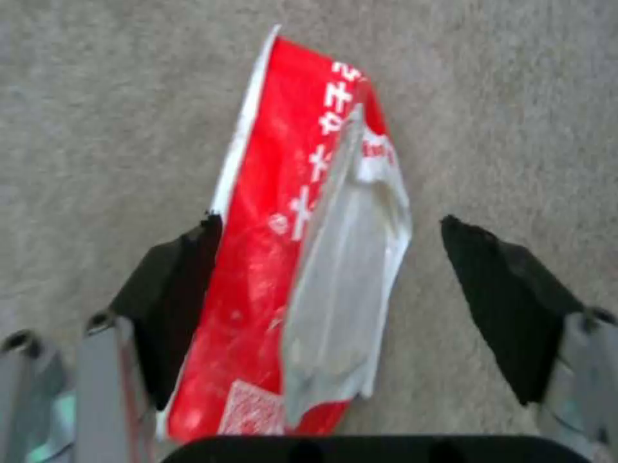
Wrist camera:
Between the wrapper at <257, 258> and pixel <359, 354>, the distance is 2.5 inches.
Of pixel <529, 289> and the wrapper at <257, 258>, the more remote from the camera is the wrapper at <257, 258>.
The depth of pixel <318, 385> is 6.0 inches.
Pixel <359, 354> has a depth from the camera of 6.3 inches.
Relative to the camera, pixel <311, 96> sits at a depth of 6.7 inches.
The distance between the camera and pixel <231, 329> comes out to 6.1 inches.
